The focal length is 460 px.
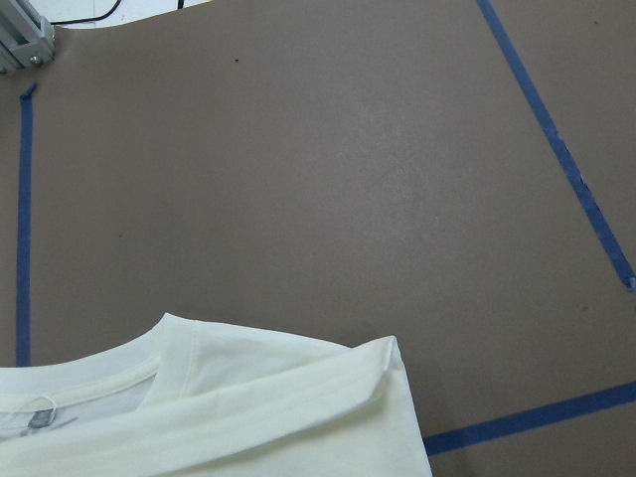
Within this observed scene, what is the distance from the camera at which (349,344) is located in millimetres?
295

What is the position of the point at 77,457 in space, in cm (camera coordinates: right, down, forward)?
(-14.9, 13.5, 28.1)

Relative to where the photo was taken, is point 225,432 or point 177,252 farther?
point 177,252

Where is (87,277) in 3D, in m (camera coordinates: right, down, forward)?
(-0.166, 0.029, 0.330)

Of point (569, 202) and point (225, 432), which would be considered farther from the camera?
point (569, 202)

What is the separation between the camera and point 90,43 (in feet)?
1.370

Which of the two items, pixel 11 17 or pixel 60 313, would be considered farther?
pixel 11 17

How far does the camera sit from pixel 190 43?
0.405 meters

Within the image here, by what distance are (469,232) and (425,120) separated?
0.096 metres

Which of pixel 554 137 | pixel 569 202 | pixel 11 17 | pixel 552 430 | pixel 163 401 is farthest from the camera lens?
pixel 11 17

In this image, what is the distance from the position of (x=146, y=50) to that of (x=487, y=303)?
0.353 m

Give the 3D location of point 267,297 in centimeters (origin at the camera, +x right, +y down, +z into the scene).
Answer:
(-3.5, 4.1, 31.1)

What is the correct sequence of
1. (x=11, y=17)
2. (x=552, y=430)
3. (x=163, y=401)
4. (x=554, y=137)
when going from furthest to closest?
(x=11, y=17) > (x=554, y=137) > (x=163, y=401) > (x=552, y=430)

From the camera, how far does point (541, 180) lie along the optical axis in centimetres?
32.2

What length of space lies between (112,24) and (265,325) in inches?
12.71

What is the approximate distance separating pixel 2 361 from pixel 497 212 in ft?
1.160

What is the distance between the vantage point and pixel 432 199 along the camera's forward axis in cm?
32.6

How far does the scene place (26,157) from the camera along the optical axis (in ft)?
1.231

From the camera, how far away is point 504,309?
0.291m

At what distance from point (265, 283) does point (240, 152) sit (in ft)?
0.358

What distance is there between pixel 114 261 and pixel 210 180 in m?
0.091

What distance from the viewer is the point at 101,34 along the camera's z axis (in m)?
0.421

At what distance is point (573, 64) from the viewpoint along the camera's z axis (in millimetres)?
357
